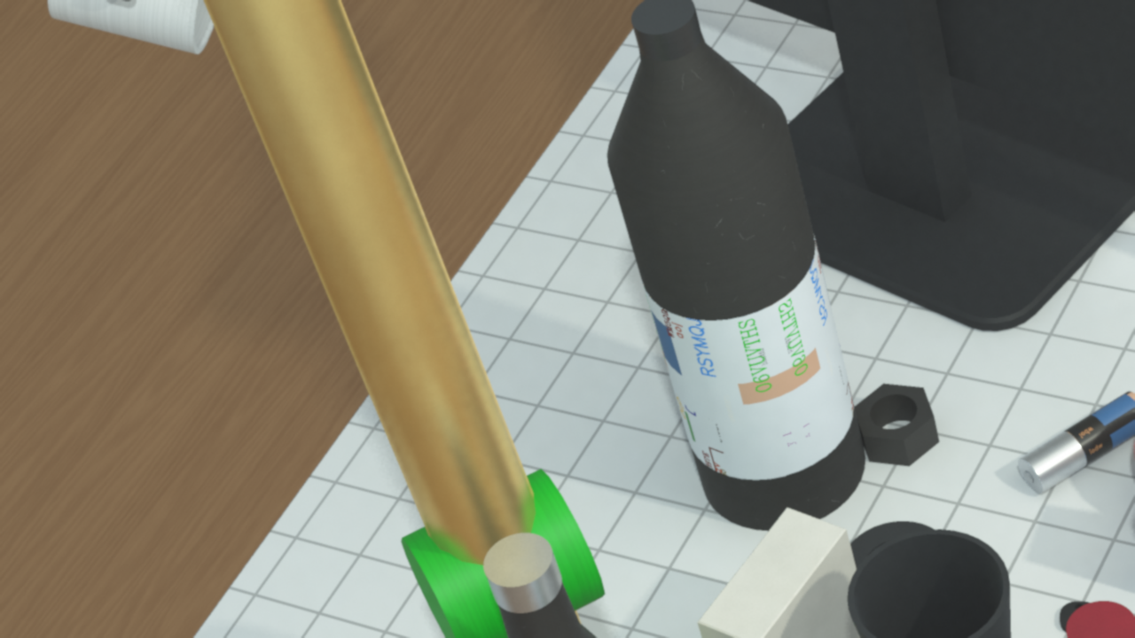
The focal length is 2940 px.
(1) Give me the range from the camera to the bottle at pixel (732,277). Use m. Leave out the unit.
Solution: 1.41
(2) Give me the range from the camera to the battery at pixel (1079,444). Use m. Leave out the unit.
Solution: 1.50
(3) Give me the range from the camera to pixel (346,186). Use m. Leave out the unit.
Solution: 1.20
(4) Give me the range from the camera to the nut at pixel (903,438). Use m. Leave out the unit.
Solution: 1.53
(5) Give me the range from the camera to pixel (273,600). Use m. Leave out the unit.
Solution: 1.58
(6) Give me the range from the camera to pixel (695,621). Use m. Leave out the unit.
Solution: 1.50
(7) Which is the far one, pixel (1069,570) or pixel (511,633)?
Solution: pixel (1069,570)
(8) Find the distance between pixel (338,120) and the camera. Use m. Leave out the unit.
Solution: 1.18
